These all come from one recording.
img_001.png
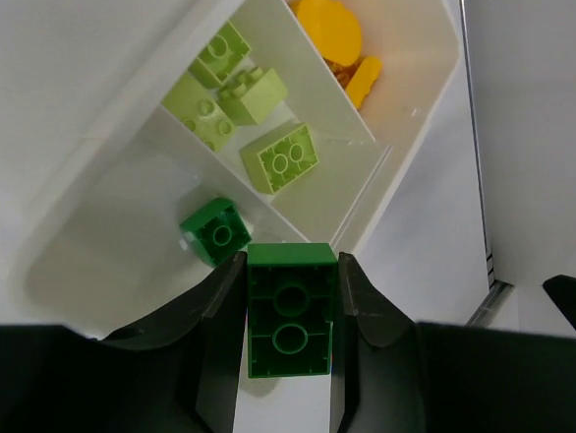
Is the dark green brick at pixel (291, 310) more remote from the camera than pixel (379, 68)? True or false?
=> False
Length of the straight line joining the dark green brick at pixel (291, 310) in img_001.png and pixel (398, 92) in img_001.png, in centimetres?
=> 20.7
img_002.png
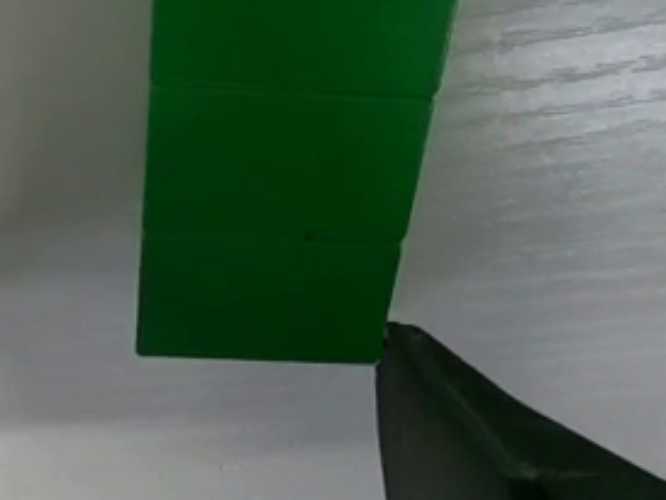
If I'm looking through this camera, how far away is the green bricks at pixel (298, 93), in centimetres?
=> 10.6
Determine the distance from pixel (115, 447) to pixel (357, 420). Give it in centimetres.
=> 4.4
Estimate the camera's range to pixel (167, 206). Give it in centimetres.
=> 11.2
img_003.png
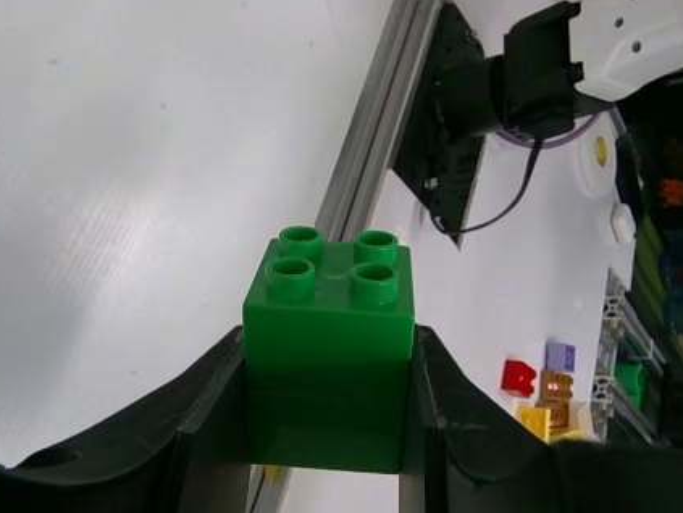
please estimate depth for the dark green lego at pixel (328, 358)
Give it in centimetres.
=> 11.9
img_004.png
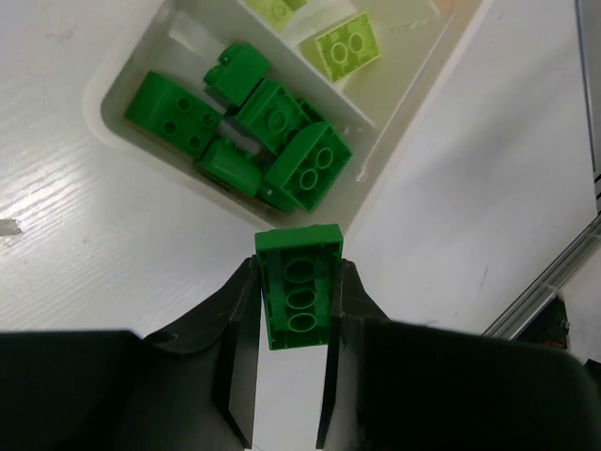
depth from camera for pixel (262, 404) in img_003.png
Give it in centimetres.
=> 12.4
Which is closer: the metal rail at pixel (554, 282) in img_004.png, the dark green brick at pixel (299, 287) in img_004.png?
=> dark green brick
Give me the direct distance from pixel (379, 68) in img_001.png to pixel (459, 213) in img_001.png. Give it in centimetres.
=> 26.5
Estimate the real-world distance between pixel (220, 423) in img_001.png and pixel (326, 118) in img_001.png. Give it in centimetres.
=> 20.9
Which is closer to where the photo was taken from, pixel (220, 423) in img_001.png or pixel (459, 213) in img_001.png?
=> pixel (220, 423) in img_001.png
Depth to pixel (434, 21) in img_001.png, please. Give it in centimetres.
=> 25.5
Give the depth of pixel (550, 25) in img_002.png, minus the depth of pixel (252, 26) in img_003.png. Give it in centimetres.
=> -27.5
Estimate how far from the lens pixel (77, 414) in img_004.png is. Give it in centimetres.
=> 3.0
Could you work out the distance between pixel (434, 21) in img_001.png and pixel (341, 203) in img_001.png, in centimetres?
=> 13.8
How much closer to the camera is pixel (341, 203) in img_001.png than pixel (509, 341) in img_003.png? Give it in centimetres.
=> 41.0
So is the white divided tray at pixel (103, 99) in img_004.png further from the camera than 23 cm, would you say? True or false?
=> False
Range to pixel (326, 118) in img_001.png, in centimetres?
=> 26.8
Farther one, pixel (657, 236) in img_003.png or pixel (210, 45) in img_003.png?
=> pixel (657, 236) in img_003.png
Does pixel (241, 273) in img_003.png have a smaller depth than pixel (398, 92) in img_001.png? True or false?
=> False
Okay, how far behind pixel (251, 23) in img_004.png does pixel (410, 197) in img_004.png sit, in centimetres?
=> 15.6
